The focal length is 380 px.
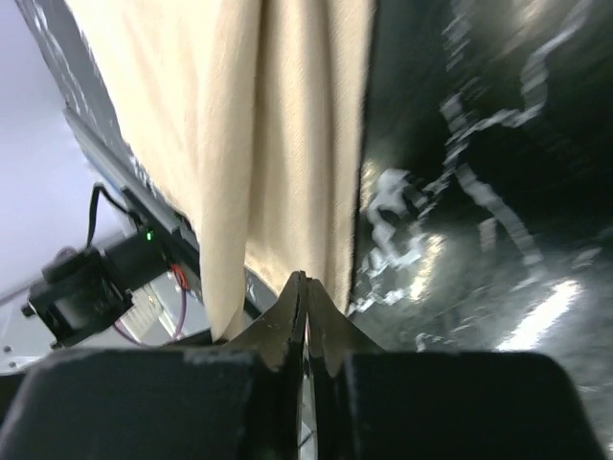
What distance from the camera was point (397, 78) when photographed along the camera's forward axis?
10.6 cm

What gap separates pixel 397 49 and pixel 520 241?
0.206 ft

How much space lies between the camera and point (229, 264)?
0.179m

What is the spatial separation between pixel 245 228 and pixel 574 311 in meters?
0.127

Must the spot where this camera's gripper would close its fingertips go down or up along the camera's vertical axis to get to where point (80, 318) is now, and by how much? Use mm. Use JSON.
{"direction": "down", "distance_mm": 69}

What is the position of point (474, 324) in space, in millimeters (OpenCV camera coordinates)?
(59, 32, 134)

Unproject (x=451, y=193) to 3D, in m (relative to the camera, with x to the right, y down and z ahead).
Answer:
(0.042, -0.012, 0.112)

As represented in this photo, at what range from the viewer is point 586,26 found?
0.070 metres

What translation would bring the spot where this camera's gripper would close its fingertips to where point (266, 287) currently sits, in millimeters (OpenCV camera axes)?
(-31, 20, 133)

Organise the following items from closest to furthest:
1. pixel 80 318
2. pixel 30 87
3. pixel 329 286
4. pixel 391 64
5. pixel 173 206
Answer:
1. pixel 391 64
2. pixel 329 286
3. pixel 173 206
4. pixel 80 318
5. pixel 30 87

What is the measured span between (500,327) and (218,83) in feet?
0.425

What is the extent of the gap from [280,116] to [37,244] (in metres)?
0.741

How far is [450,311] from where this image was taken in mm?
140

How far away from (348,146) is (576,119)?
0.069 metres

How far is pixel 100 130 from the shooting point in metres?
0.446

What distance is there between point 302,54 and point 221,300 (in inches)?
4.90

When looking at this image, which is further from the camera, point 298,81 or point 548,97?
point 298,81

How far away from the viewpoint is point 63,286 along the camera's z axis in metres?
0.377

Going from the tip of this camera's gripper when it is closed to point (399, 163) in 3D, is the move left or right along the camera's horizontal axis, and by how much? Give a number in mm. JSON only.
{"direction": "right", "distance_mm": 31}

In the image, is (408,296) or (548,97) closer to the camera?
(548,97)

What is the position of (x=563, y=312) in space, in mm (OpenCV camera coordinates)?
(71, 22, 104)

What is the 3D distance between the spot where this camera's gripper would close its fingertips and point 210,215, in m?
0.053

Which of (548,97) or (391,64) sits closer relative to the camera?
(548,97)

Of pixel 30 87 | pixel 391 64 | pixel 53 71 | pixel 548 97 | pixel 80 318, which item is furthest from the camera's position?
pixel 30 87

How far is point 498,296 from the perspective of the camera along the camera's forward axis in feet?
0.391

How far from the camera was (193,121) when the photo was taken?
219 mm

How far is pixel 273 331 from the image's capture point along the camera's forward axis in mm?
89
